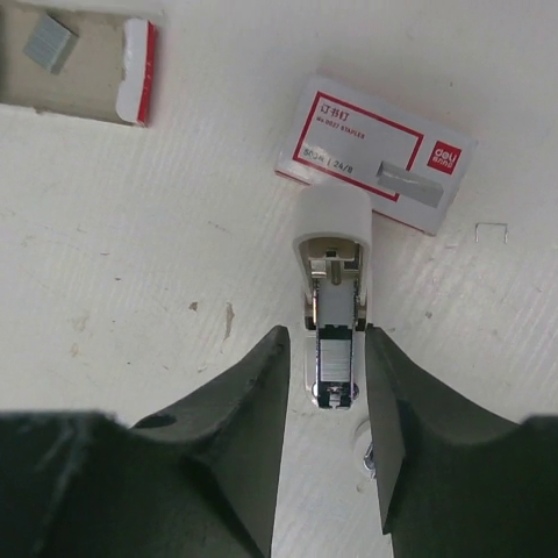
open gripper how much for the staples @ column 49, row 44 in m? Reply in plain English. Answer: Around 0.016 meters, I'd say.
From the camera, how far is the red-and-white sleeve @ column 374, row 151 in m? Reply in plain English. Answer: Approximately 0.169 meters.
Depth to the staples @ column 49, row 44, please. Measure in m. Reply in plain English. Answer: 0.180 meters from the camera.
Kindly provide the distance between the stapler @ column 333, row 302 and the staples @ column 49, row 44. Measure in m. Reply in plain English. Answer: Roughly 0.154 meters in a straight line.
